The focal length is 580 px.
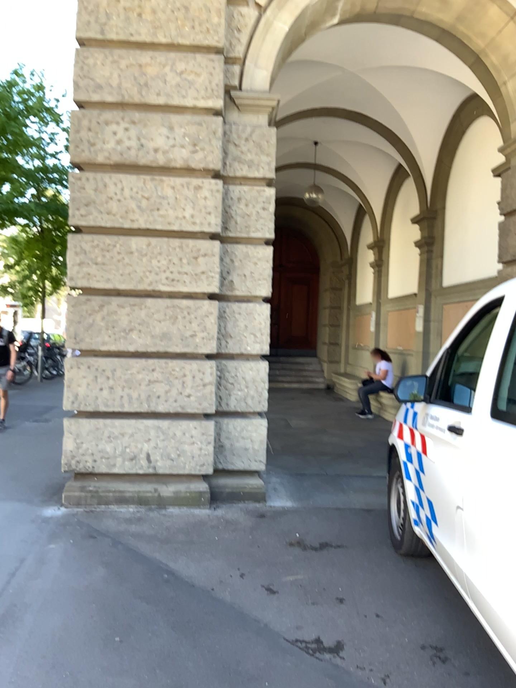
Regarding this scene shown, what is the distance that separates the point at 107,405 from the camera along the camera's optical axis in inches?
188

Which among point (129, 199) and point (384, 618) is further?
point (129, 199)

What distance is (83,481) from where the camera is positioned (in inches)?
191

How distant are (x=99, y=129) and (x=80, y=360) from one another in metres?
1.89

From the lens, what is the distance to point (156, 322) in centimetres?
481

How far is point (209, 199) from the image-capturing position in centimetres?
487

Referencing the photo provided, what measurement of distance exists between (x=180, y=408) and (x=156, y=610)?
1998mm

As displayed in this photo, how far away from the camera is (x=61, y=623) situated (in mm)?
2871

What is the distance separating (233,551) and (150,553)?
56 centimetres

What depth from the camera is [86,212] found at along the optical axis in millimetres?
4727

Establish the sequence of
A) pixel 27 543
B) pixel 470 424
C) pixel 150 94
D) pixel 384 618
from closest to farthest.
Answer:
1. pixel 470 424
2. pixel 384 618
3. pixel 27 543
4. pixel 150 94

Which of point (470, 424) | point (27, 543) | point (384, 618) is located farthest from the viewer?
point (27, 543)

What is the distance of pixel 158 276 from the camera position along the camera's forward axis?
15.7 ft

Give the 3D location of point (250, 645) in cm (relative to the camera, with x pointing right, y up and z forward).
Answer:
(-4, -145, 276)

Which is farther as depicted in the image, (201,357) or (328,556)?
(201,357)

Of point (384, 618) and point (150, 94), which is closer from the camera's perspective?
point (384, 618)

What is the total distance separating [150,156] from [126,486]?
9.03ft

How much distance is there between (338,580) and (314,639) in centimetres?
73

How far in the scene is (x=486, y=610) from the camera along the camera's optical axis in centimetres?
230

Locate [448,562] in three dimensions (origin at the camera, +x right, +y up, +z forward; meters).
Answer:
(0.93, -1.08, 2.85)

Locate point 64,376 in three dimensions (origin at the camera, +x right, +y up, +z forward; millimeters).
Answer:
(-1617, -285, 4801)

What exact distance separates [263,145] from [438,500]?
3290 mm

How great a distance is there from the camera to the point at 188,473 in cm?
488
